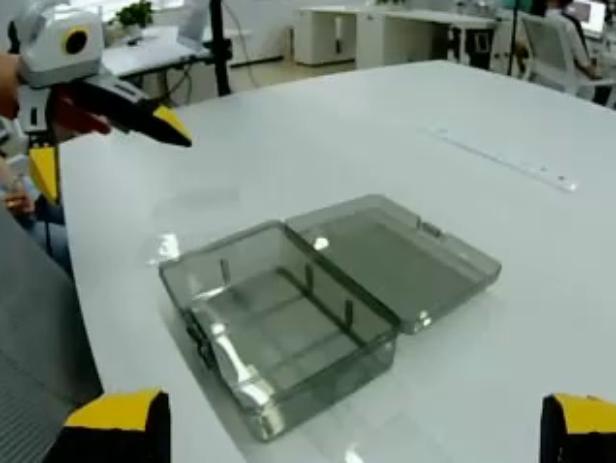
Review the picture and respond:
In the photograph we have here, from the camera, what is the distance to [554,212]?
432 mm

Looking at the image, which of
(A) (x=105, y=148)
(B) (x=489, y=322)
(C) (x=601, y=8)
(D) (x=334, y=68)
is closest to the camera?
(B) (x=489, y=322)

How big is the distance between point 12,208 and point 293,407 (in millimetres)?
1030

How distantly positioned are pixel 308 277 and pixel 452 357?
0.436ft

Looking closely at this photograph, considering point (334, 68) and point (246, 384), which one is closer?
point (246, 384)

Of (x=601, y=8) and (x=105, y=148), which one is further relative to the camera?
(x=601, y=8)

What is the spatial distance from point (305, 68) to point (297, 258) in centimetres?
477.1

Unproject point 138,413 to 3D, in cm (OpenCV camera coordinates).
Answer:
(-6.2, 6.4, 12.7)

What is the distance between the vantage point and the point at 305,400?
0.739ft

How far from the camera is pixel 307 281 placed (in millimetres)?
344

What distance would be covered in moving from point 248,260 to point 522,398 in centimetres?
24.6

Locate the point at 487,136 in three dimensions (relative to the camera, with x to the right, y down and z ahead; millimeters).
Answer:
(305, -163, 642)

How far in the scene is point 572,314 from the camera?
0.960ft

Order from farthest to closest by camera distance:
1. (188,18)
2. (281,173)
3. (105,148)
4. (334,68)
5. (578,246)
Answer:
(334,68)
(188,18)
(105,148)
(281,173)
(578,246)

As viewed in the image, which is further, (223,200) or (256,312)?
(223,200)

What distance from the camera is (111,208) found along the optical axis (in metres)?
0.49

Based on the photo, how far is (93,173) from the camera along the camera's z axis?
0.60 meters

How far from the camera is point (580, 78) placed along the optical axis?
1644 millimetres

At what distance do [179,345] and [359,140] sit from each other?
1.473 feet

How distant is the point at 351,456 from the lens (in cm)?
22.0

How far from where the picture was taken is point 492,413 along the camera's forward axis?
23.1cm

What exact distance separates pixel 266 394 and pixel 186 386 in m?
0.06

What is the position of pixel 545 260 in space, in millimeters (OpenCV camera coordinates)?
(234, 31, 358)
